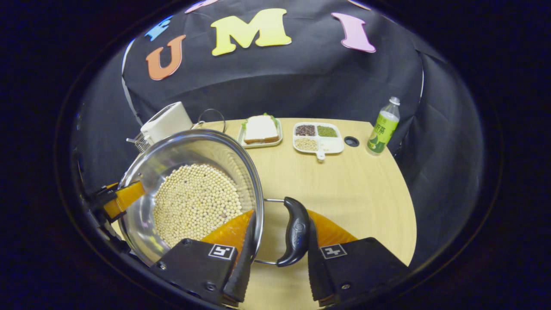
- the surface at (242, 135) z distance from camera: 49 centimeters.
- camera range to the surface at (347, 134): 46 centimeters.
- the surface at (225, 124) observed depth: 55 centimeters.
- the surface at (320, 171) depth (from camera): 36 centimeters.
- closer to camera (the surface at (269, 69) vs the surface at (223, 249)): The surface at (223, 249).
